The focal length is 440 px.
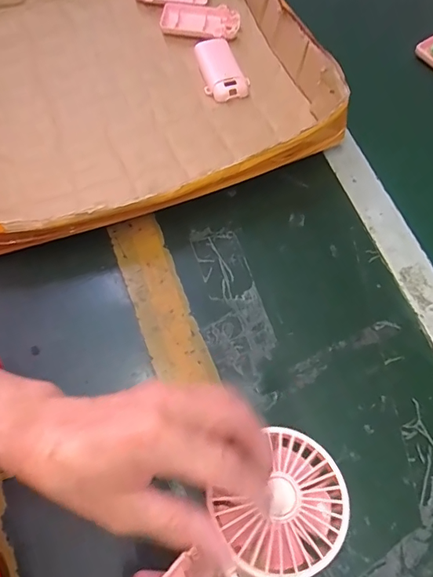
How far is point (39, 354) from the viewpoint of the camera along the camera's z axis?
0.38m

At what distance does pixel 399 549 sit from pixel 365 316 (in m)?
0.18

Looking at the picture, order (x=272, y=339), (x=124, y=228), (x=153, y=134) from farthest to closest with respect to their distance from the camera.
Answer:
(x=153, y=134) > (x=124, y=228) > (x=272, y=339)

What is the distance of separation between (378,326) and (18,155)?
392 millimetres

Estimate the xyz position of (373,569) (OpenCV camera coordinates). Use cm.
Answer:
(11.5, 20.6, 32.3)

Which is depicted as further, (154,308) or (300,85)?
(300,85)

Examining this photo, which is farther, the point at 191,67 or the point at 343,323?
the point at 191,67

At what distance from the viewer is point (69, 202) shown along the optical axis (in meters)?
0.43

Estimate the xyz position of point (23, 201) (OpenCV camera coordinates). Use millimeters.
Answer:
(-185, -83, 425)

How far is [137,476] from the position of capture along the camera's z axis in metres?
0.21

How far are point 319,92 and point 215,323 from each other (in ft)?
0.88

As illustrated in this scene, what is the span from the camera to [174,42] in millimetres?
545

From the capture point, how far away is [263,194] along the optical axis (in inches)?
17.88

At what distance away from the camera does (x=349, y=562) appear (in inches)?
12.75

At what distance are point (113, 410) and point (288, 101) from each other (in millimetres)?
404

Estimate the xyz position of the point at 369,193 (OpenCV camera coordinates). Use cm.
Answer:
(15.7, -9.8, 45.5)

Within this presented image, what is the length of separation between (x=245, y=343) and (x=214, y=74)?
0.31 metres

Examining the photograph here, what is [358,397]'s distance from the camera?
0.37 m

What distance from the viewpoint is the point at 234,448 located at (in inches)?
9.01

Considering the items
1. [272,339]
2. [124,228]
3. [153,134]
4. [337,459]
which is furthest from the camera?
[153,134]

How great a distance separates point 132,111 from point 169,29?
0.13 meters

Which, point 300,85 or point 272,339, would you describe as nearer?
point 272,339

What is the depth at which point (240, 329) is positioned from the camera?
15.61 inches
